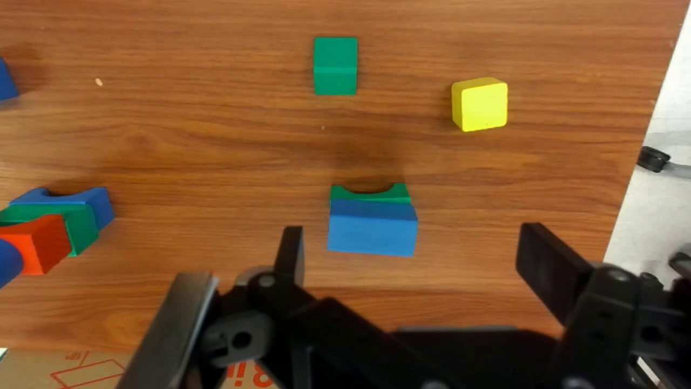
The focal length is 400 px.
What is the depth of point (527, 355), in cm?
8.7
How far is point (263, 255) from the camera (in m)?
0.35
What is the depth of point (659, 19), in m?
0.27
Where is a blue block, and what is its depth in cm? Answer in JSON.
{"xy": [373, 226], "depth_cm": 27.1}
